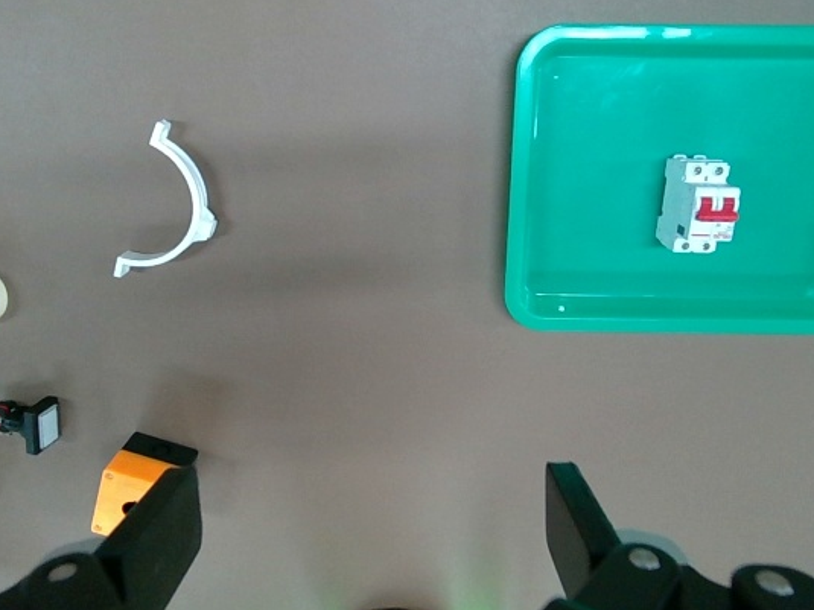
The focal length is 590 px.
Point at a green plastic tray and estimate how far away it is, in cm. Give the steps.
Pixel: (791, 105)
Endpoints: (699, 330), (700, 26)
Span in the image = sqrt((700 - 699)**2 + (330 - 26)**2) = 304 px
Physical span ~ 26.5 cm
Distance from the camera = focal length * physical span / span in the image = 590 * 26.5 / 304 = 51.4 cm
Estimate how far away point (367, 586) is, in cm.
67.0
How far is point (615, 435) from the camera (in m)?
0.602
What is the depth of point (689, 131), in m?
0.510
